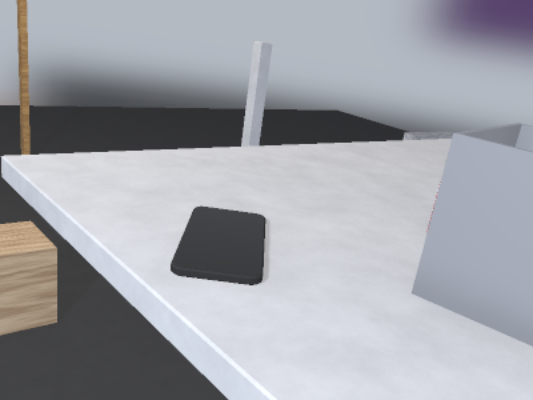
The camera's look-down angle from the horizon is 18°.
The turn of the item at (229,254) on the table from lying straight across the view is 89°.
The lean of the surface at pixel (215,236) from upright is 90°.
